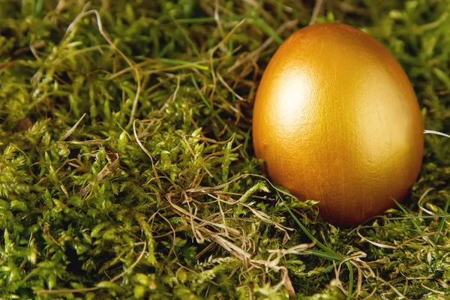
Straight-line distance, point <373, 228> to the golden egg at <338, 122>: 3 cm.
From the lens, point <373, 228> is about 19 cm away.
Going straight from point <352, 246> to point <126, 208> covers 6 cm.
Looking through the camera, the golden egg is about 17 cm away.
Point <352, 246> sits 18 cm from the camera.
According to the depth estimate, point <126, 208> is 17 cm from the camera.
